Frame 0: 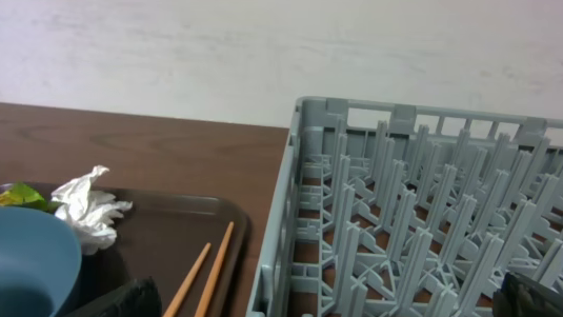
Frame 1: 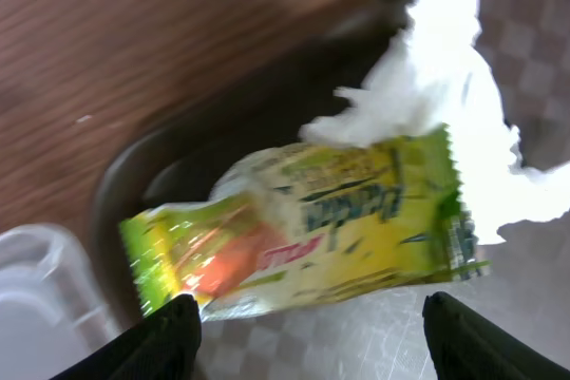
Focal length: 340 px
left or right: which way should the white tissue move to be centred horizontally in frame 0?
Right.

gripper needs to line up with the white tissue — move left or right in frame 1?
Right.

